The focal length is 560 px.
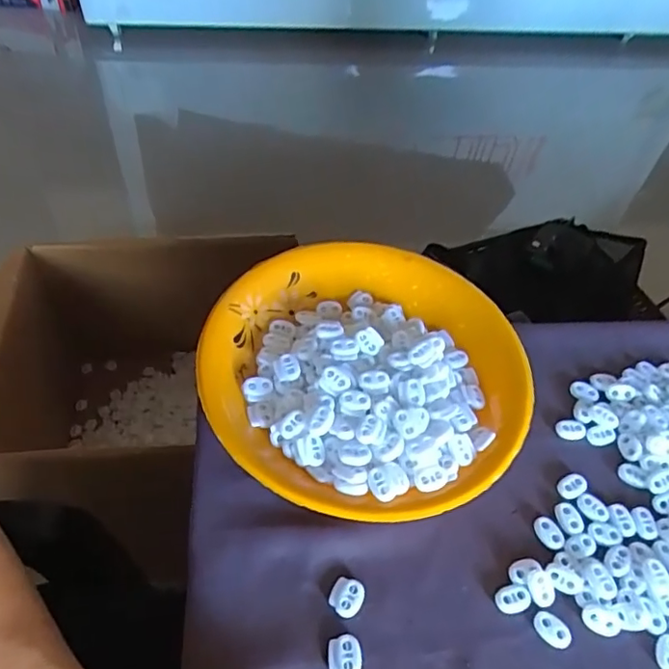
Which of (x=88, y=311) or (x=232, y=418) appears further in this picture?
(x=88, y=311)

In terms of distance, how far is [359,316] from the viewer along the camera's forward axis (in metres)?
0.475

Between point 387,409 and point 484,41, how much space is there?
2.280 m

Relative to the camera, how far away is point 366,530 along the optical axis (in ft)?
1.238

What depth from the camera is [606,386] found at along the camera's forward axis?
1.540 ft

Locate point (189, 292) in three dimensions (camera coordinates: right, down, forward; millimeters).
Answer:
(-249, -71, 954)

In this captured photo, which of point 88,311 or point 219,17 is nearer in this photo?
point 88,311

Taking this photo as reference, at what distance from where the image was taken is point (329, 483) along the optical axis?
36.8 cm

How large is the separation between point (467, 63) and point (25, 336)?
6.793 feet

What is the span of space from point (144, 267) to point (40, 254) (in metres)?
0.163

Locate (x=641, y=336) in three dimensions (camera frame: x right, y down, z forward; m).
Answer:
(0.276, 0.003, 0.512)

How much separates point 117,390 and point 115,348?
0.267ft

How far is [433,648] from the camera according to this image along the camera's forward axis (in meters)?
0.336

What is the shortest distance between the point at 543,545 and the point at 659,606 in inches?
3.00

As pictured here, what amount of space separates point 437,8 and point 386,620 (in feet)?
7.539

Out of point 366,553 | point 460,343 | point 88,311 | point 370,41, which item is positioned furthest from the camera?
point 370,41

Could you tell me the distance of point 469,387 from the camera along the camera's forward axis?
43.5cm

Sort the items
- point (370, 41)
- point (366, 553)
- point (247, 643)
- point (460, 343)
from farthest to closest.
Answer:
1. point (370, 41)
2. point (460, 343)
3. point (366, 553)
4. point (247, 643)

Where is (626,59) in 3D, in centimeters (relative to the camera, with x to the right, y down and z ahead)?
(117.9, -111.4, 230.8)

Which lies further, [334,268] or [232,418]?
[334,268]

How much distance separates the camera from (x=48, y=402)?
3.366 feet

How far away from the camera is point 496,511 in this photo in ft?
1.302

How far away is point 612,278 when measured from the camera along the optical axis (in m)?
0.767
